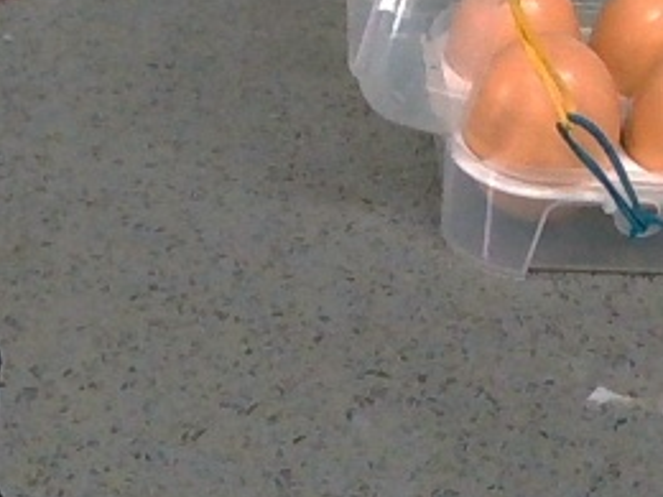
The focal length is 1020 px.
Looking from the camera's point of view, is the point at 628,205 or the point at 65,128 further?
the point at 65,128

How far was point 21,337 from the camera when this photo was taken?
261 mm

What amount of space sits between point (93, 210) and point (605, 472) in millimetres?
161

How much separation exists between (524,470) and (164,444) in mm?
81

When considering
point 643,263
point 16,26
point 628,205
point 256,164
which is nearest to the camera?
point 628,205

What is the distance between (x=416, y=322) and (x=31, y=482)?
4.10 inches

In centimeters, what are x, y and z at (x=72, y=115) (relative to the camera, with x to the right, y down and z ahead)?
(-8.9, -4.6, 34.5)

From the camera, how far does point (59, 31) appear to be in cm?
39.4

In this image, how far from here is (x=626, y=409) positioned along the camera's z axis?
25.3 cm

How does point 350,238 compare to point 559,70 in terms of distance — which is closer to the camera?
point 559,70

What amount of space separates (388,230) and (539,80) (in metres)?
0.066

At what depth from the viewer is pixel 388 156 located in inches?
13.23

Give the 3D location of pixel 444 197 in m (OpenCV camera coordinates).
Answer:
(0.032, -0.015, 0.291)

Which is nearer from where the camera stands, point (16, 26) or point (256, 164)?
point (256, 164)

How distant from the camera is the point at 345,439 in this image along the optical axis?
241 mm

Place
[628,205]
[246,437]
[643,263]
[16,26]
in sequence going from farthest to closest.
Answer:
1. [16,26]
2. [643,263]
3. [628,205]
4. [246,437]

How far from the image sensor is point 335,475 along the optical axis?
0.763 ft

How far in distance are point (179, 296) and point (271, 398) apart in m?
0.044

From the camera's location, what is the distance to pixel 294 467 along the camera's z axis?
23.4 centimetres

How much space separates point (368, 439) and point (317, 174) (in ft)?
0.355

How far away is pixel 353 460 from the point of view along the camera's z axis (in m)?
0.236

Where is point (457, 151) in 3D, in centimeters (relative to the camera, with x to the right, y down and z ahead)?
(3.4, -2.7, 27.7)

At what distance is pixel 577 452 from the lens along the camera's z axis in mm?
242
